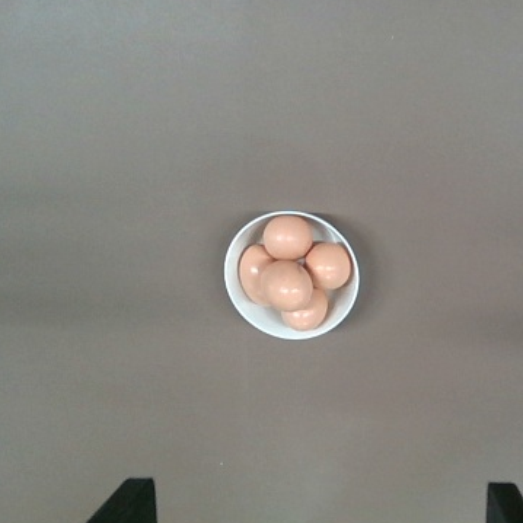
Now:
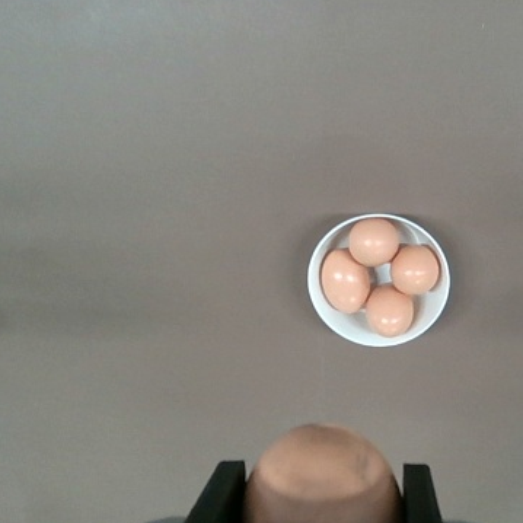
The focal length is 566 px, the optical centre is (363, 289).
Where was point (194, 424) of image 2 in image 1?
[120, 414]
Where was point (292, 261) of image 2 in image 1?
[211, 254]
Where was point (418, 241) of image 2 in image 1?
[334, 239]
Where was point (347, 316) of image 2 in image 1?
[263, 309]
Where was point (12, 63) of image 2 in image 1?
out of view
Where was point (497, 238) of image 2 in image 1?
[409, 239]
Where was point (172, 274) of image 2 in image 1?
[99, 265]
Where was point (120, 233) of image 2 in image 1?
[48, 223]
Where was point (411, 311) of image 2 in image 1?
[324, 306]
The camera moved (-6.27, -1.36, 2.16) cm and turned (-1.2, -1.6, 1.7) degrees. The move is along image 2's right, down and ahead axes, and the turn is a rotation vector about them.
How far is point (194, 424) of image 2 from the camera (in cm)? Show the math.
Match in image 1: (120, 414)
Lens distortion: small
With the camera's turn undone = (120, 414) rotated by (1.2, 1.6, -1.7) degrees = (143, 407)
Parallax in x = 143 − 194 = -51 px
Pixels from centre = 143 − 363 = -220 px
Depth = (focal length × move right − pixels from centre × move ahead) / parallax = (566 × (-6.27) − (-220) × 2.16) / (-51) = (-3548.82 − (-475.2)) / (-51) = -3073.62 / (-51) = 60.3 cm
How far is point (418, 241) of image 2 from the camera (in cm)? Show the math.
Match in image 1: (334, 239)
Lens distortion: small
With the camera's turn undone = (334, 239) rotated by (1.2, 1.6, -1.7) degrees = (348, 228)
Parallax in x = 348 − 418 = -70 px
Pixels from centre = 348 − 363 = -15 px
Depth = (focal length × move right − pixels from centre × move ahead) / parallax = (566 × (-6.27) − (-15) × 2.16) / (-70) = (-3548.82 − (-32.4)) / (-70) = -3516.42 / (-70) = 50.2 cm
